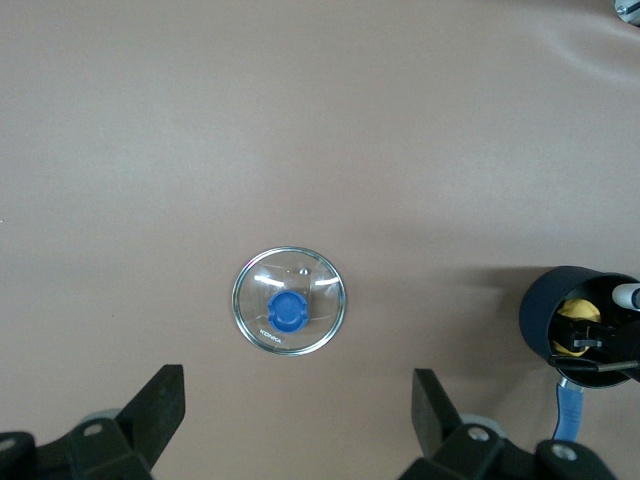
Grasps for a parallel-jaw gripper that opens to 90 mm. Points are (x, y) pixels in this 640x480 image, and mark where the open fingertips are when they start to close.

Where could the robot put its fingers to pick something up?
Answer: [[262, 304], [314, 309]]

